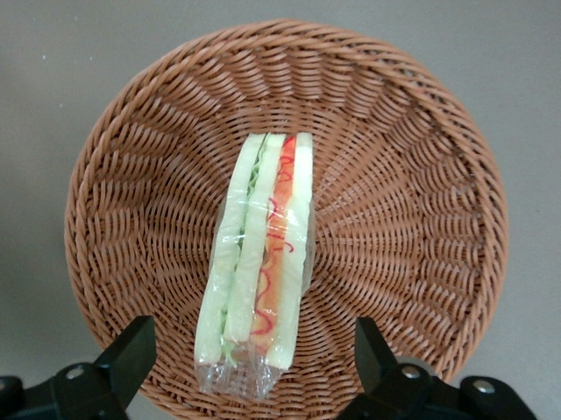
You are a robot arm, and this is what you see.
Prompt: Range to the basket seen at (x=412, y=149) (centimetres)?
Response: Depth: 23.9 cm.

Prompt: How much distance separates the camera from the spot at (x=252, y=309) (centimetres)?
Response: 16.4 cm or so.

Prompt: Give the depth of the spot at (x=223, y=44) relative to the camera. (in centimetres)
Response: It's roughly 20.0 cm from the lens.

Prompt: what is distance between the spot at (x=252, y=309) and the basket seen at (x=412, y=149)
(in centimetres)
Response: About 15.9 cm, straight-line.

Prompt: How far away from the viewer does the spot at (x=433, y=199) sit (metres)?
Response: That's 0.245 m.

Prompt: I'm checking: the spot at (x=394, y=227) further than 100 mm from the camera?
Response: yes

